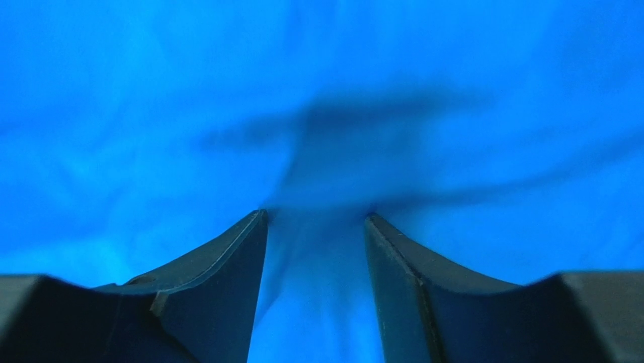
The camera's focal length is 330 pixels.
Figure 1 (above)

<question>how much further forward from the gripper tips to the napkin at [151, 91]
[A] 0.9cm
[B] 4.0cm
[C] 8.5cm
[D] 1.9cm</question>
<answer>B</answer>
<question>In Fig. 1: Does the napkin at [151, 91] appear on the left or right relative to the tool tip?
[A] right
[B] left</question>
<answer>B</answer>
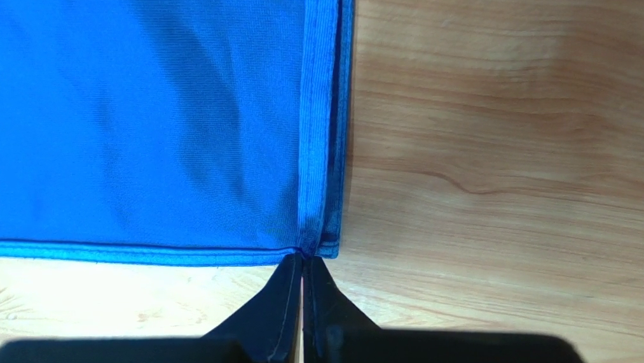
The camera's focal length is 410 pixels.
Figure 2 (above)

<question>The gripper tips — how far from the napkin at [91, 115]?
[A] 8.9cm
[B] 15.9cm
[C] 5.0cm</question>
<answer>A</answer>
